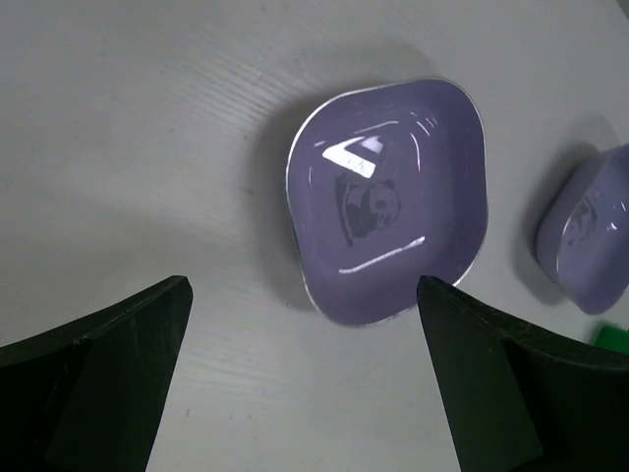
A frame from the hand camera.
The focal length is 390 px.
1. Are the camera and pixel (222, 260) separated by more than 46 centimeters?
no
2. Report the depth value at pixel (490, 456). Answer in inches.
about 3.6 inches
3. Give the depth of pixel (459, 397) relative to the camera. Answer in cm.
about 11.1 centimeters
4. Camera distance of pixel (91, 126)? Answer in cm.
about 18.4 centimeters
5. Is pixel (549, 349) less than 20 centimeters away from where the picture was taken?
yes
